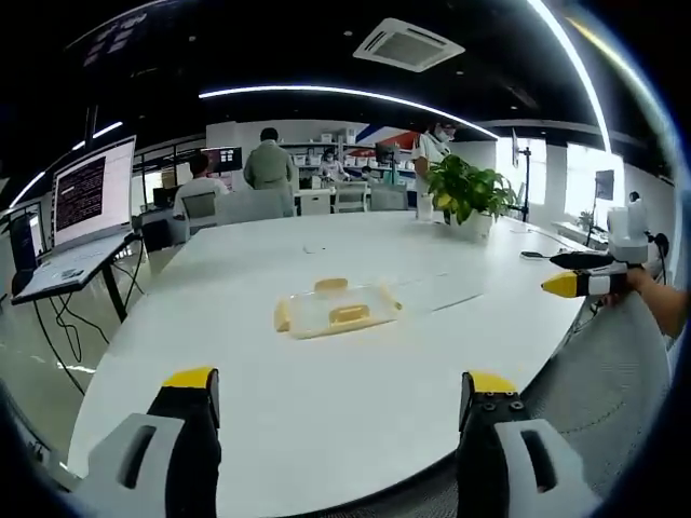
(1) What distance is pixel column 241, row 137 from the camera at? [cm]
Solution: Maybe 476.0 cm.
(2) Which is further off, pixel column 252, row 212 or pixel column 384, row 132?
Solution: Pixel column 384, row 132, I'd say.
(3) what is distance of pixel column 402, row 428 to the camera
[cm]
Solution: About 17.6 cm from the camera.
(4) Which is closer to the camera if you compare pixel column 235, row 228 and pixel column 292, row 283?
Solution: Pixel column 292, row 283 is nearer the lens.
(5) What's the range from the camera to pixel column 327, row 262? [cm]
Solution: Around 57.8 cm.
